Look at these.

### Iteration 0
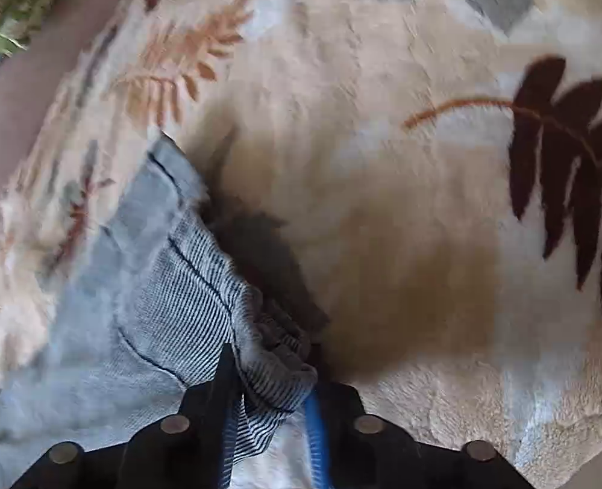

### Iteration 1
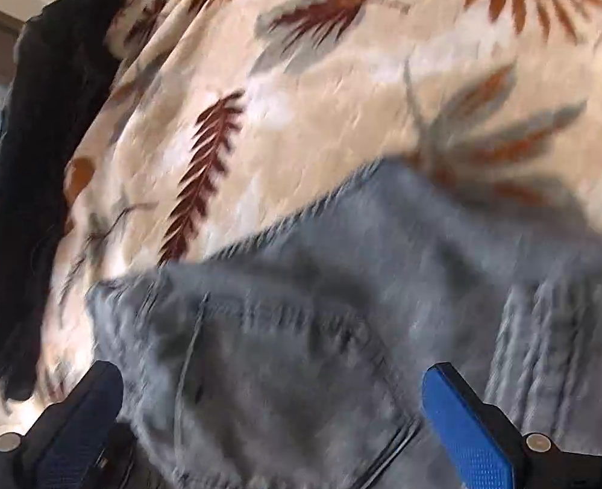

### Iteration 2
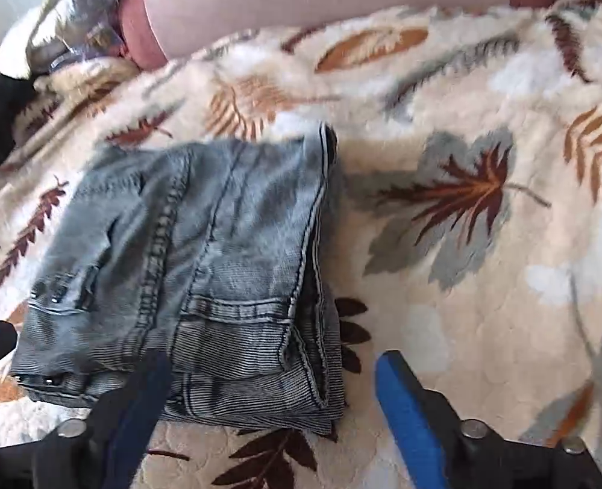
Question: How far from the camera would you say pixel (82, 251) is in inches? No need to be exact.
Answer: 9 inches

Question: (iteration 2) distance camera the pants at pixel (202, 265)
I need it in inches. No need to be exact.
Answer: 8 inches

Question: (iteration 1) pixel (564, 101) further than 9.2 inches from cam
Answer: no

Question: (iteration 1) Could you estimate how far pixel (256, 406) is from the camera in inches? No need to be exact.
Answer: 7 inches

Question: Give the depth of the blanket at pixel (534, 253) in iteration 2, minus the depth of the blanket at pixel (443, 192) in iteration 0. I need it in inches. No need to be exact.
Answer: 4 inches

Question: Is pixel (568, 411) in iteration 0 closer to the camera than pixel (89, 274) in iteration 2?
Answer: yes

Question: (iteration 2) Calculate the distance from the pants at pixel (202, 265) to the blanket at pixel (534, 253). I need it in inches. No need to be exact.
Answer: 8 inches

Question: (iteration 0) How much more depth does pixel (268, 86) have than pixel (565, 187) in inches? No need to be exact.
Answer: 3 inches

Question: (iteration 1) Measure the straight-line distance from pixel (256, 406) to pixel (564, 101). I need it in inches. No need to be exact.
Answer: 9 inches

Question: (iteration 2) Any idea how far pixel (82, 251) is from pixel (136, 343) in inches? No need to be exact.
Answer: 4 inches

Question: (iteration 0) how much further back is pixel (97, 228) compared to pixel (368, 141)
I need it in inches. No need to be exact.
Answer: 5 inches

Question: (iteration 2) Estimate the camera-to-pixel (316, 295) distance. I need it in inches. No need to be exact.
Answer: 7 inches

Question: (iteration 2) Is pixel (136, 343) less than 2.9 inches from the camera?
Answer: no

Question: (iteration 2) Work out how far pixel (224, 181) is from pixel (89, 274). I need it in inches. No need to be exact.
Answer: 4 inches

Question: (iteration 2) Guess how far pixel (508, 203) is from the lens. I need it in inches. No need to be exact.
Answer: 9 inches

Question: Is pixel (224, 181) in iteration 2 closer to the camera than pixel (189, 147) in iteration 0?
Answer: no

